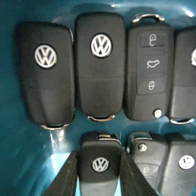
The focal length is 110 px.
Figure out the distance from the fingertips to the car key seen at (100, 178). 1.5 cm
